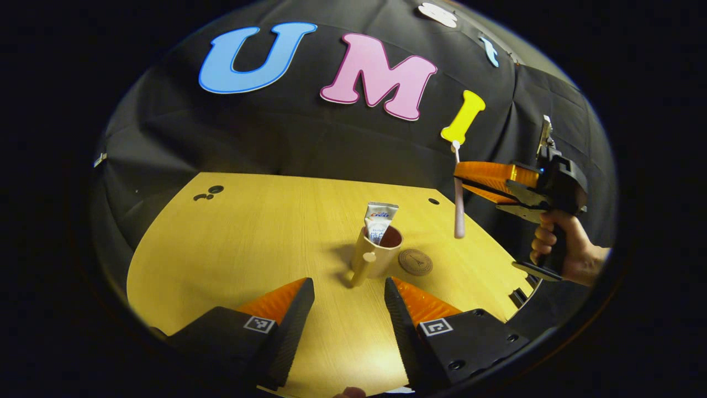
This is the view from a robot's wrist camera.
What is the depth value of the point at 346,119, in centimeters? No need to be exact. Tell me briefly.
Roughly 49 cm.
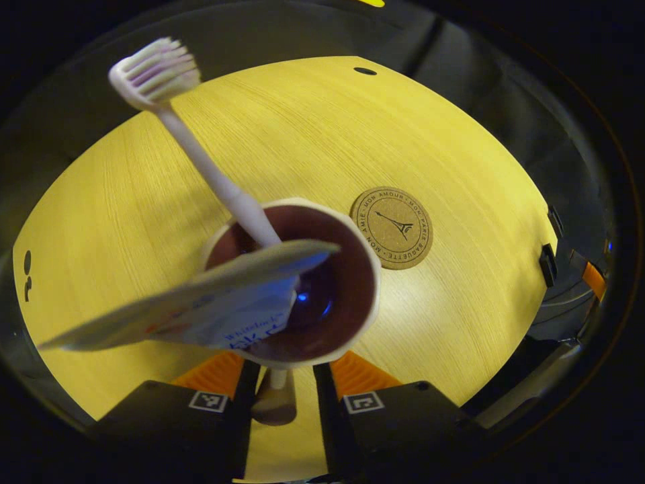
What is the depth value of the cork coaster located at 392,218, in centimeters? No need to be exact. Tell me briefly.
Roughly 22 cm.
